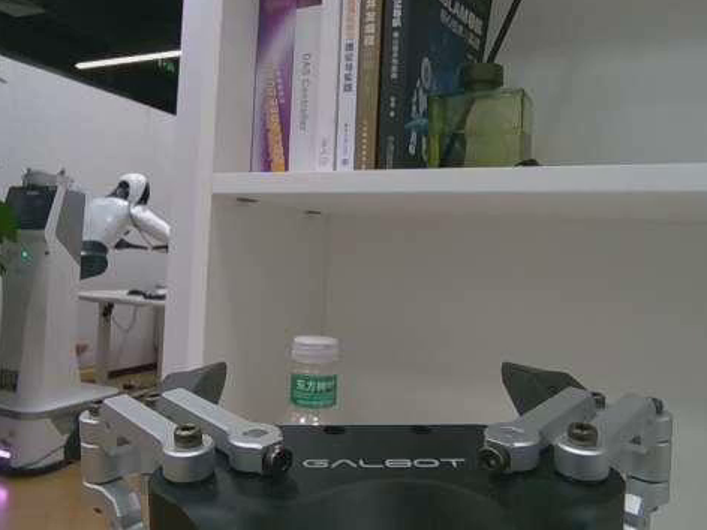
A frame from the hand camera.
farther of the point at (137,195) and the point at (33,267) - the point at (137,195)
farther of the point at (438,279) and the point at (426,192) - the point at (438,279)
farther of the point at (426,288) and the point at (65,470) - the point at (65,470)
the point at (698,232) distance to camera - 581 millimetres
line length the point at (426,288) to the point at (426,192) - 258 millimetres
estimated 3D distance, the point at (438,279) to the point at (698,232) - 265 millimetres
